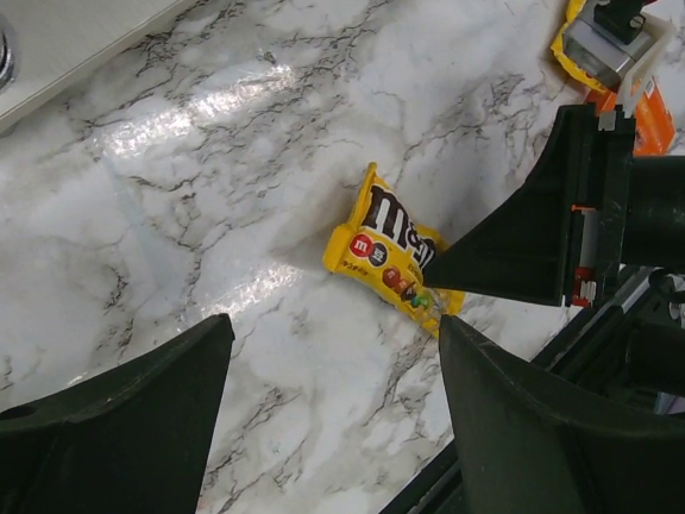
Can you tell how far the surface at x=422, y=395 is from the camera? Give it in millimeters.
311 millimeters

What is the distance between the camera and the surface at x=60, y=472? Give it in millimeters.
64 millimeters

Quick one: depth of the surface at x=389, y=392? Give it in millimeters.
295 millimeters

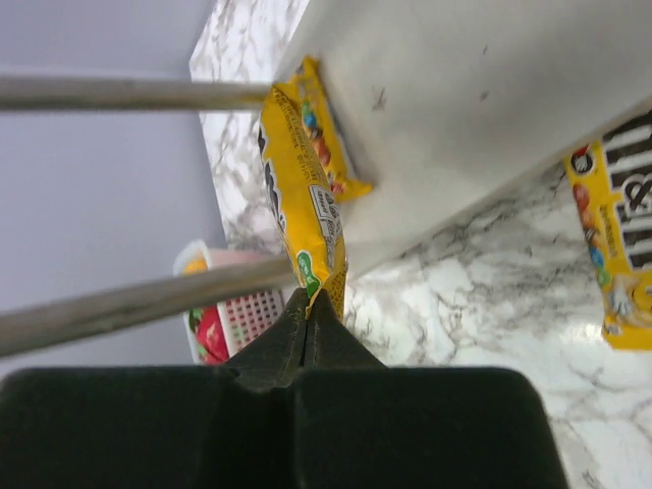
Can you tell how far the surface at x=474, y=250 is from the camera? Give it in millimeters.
294 millimeters

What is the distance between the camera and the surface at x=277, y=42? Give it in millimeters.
475 millimeters

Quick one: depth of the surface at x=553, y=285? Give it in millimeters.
248 millimeters

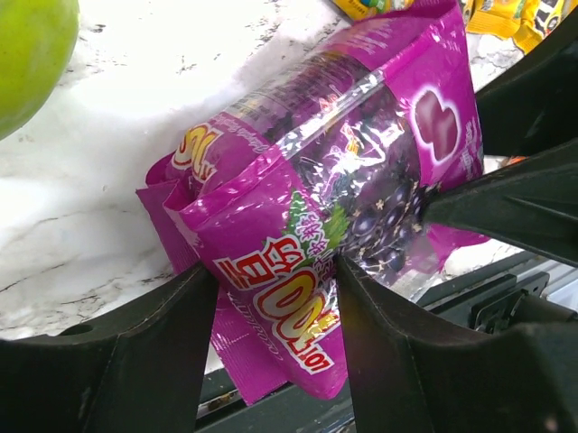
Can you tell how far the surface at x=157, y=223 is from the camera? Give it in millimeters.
149 millimeters

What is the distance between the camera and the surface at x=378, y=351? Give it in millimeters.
80 millimeters

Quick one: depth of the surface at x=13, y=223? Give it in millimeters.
133 millimeters

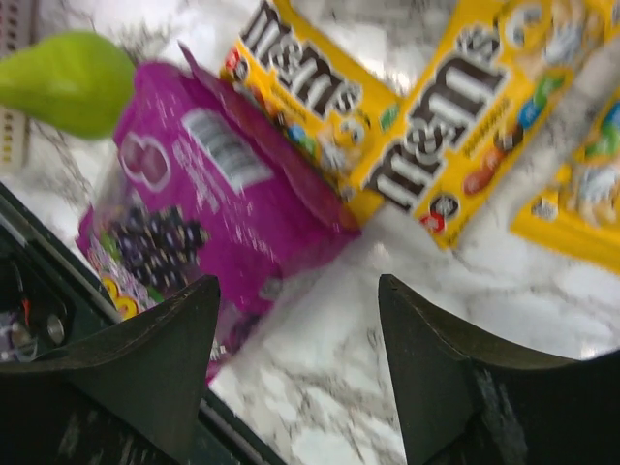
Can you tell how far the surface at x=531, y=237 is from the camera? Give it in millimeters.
169 millimeters

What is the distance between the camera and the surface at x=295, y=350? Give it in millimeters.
249 millimeters

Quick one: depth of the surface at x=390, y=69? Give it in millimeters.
194 millimeters

